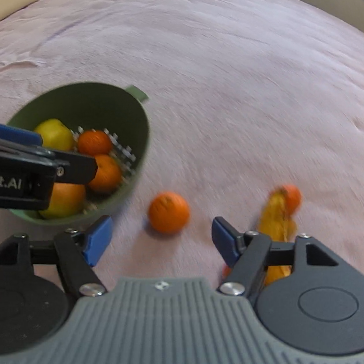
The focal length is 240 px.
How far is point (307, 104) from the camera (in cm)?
40.7
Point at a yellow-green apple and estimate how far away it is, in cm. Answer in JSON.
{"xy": [54, 134], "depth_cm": 27.9}
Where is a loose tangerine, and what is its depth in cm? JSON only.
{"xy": [169, 212], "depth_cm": 24.9}
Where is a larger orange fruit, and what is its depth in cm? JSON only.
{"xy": [68, 198], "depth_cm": 24.2}
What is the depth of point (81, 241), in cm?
9.5
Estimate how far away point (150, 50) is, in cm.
49.5
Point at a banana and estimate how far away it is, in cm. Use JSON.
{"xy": [277, 217], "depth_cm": 23.5}
